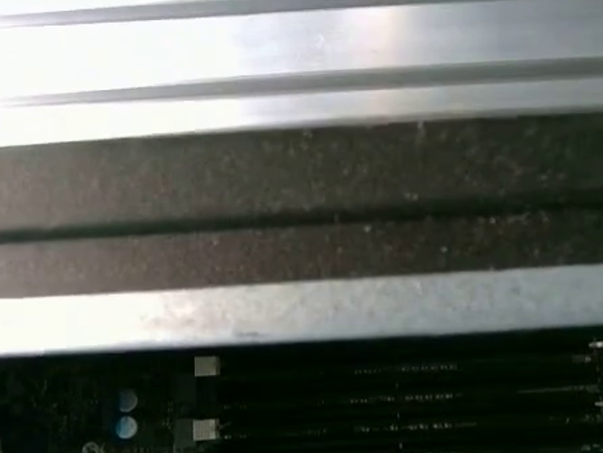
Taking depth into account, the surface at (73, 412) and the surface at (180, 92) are 14 cm apart.
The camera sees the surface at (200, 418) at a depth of 17 cm.
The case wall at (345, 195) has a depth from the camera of 5 cm.
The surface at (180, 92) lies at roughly 24 cm from the camera.
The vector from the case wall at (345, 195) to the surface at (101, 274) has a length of 2 cm.
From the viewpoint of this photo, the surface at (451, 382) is 18 cm away.
